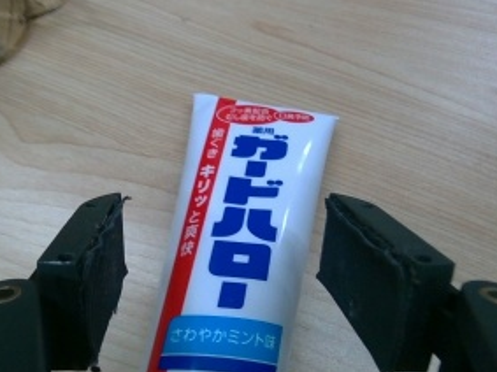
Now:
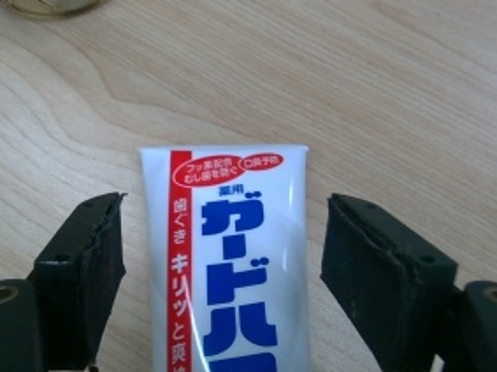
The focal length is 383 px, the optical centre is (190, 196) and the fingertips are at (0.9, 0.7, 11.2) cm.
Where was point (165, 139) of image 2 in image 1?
[74, 170]
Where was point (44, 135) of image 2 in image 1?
out of view
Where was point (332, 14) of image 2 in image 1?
[218, 39]
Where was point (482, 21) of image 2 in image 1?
[350, 27]
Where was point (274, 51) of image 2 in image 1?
[169, 78]
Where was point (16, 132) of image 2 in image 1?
out of view
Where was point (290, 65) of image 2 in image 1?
[184, 88]
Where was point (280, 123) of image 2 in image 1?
[179, 141]
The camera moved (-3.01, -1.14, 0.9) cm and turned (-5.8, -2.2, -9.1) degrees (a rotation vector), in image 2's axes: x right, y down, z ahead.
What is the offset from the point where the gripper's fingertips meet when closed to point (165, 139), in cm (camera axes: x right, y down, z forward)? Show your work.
Same point in image 1: (74, 170)
Lens distortion: small
With the camera's turn undone = (74, 170) rotated by (5.8, 2.2, 9.1) degrees = (97, 114)
Shift in x = 97 - 165 = -68 px
Pixels from centre = 97 - 190 = -93 px
Depth = (focal length × move right - pixels from centre × move ahead) / shift = (383 × (-3.01) - (-93) × 0.9) / (-68) = (-1152.83 - (-83.7)) / (-68) = -1069.13 / (-68) = 15.7 cm
Right of the camera = (x - centre x) × depth / focal length = (165 - 190) × 15.7 / 383 = -1.0 cm
Down from the camera = (y - centre y) × depth / focal length = (139 - 196) × 15.7 / 383 = -2.3 cm
From the fingertips = (right, down, depth) - fingertips = (-1.0, -2.3, 15.7) - (0.9, 0.7, 11.2) = (-1.9, -3.0, 4.5) cm
Between the fingers? no
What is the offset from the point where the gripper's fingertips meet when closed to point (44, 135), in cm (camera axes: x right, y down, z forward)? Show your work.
Same point in image 1: out of view, so can't triangulate
Estimated depth ≈ 15.3 cm
Right of the camera = (x - centre x) × depth / focal length = (44 - 190) × 15.3 / 383 = -5.8 cm
Down from the camera = (y - centre y) × depth / focal length = (135 - 196) × 15.3 / 383 = -2.4 cm
From the fingertips = (right, down, depth) - fingertips = (-5.8, -2.4, 15.3) - (0.9, 0.7, 11.2) = (-6.7, -3.1, 4.1) cm
Between the fingers? no
